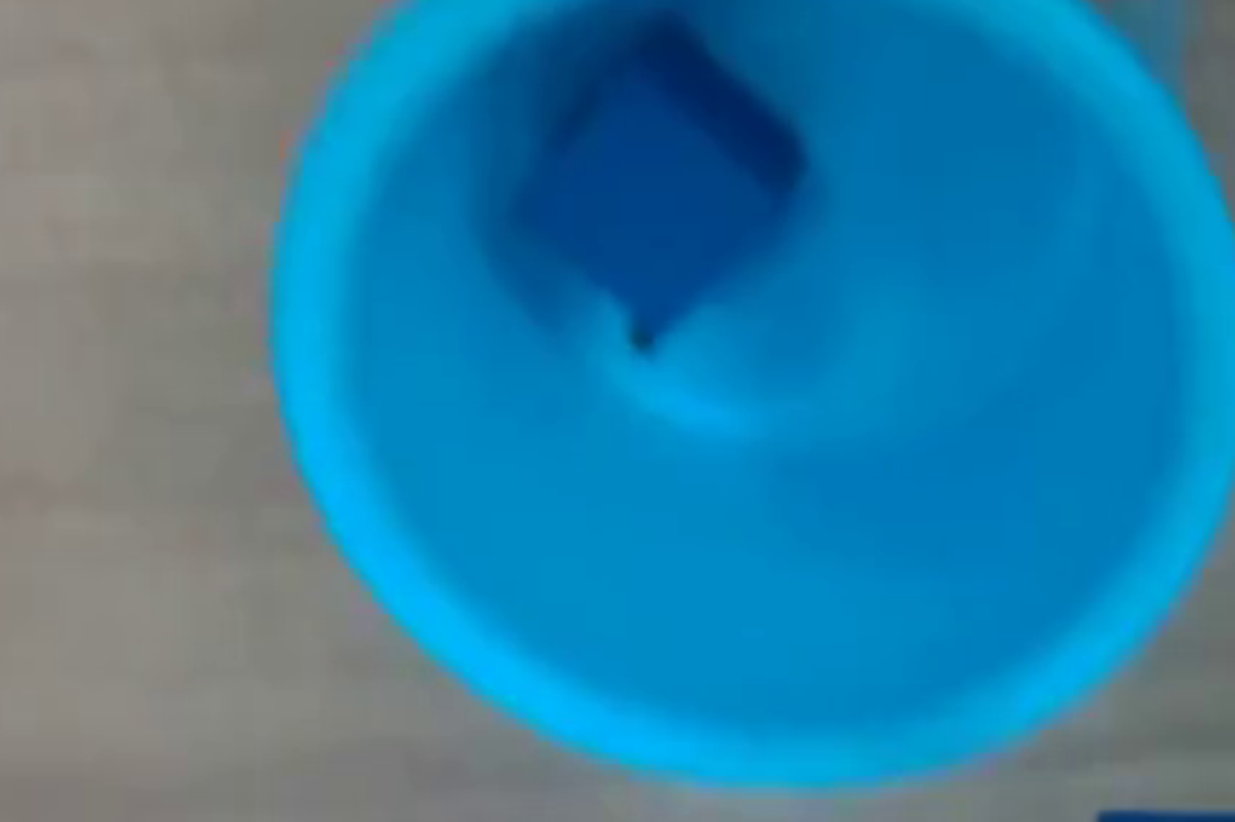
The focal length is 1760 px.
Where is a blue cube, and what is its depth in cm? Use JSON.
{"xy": [670, 174], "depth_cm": 21.2}
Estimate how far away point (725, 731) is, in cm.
20.1
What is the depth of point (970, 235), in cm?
24.4
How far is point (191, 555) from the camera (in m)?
0.279
